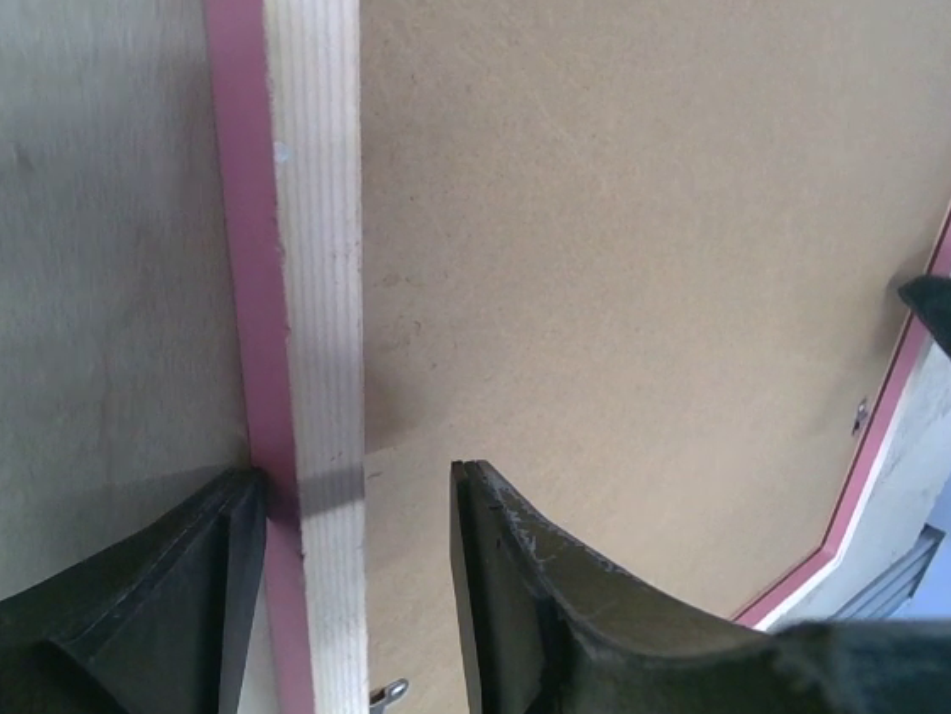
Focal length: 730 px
1. how much distance between gripper fingers and the brown backing board at (673,116)
I need it in centimetres. Round it. Answer in JSON.
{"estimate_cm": 12}
